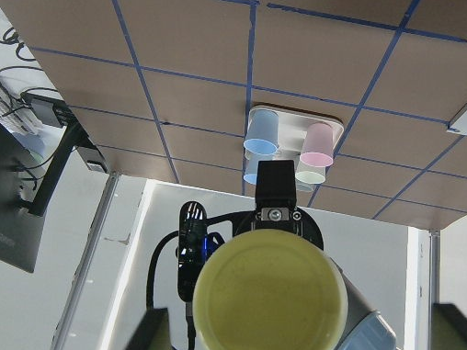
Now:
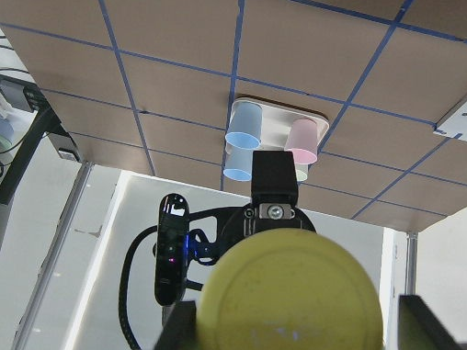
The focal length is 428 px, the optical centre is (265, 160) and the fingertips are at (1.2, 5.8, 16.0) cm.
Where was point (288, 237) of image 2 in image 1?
[268, 236]
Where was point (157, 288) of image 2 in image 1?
[180, 288]
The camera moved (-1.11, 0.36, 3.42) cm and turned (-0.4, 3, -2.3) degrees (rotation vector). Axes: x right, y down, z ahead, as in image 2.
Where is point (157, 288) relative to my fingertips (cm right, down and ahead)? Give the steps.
Same point in image 1: (180, 288)
Lens distortion: small
With the camera's turn undone = (180, 288) rotated by (0.4, -3, 2.3) degrees = (152, 282)
Parallax in y = 282 - 288 = -6 px, too small to triangulate
Estimated depth ≈ 36.0 cm
Right of the camera = (x - centre x) * depth / focal length = (157 - 265) * 36.0 / 428 = -9.1 cm
Down from the camera = (y - centre y) * depth / focal length = (288 - 160) * 36.0 / 428 = 10.8 cm
From the fingertips = (right, down, depth) - fingertips = (-9.1, 10.8, 36.0) - (1.2, 5.8, 16.0) = (-10.3, 5.0, 20.0) cm
Between the fingers? no
